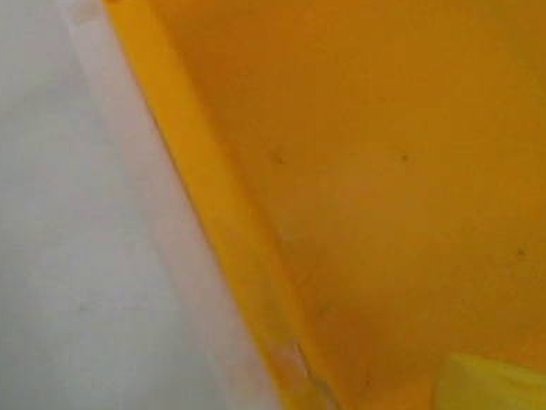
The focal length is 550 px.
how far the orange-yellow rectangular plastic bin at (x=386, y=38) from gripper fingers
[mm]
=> Approximately 143 mm.
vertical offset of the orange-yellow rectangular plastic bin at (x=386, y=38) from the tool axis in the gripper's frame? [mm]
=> Up by 32 mm.
